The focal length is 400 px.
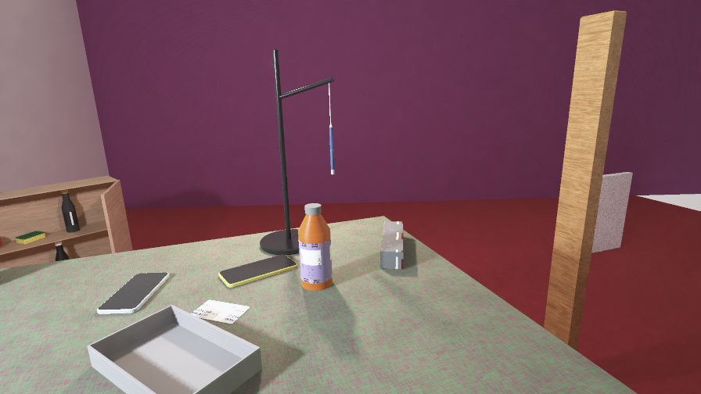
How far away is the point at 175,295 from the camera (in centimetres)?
73.4

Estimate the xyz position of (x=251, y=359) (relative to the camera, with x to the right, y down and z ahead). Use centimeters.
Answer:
(-12.9, 21.2, 51.8)

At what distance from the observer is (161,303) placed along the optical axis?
0.709 m

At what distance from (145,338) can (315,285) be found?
0.284 metres

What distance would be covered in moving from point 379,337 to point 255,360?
7.26 inches

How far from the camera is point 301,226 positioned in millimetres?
727

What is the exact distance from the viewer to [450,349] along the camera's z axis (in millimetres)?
565

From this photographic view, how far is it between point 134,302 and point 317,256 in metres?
0.329

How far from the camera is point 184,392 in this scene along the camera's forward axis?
1.624 feet

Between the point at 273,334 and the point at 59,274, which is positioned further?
the point at 59,274

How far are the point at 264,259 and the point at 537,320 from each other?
6.085 feet

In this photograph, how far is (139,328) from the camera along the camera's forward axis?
23.53 inches

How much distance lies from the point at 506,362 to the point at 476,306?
143mm

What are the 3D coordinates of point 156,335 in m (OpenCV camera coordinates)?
(-0.297, 0.213, 0.611)

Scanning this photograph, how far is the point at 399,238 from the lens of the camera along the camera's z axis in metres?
0.873

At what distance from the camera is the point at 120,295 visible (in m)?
0.726

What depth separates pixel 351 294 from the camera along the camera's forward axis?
28.49 inches

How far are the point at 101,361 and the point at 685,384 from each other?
2.179 m

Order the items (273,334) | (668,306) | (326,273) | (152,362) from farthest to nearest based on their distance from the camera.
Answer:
(668,306) → (326,273) → (273,334) → (152,362)

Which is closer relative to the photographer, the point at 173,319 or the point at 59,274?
the point at 173,319

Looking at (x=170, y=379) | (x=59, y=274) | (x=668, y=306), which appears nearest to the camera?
(x=170, y=379)

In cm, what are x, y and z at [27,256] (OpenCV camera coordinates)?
(-171.6, 31.4, 211.9)
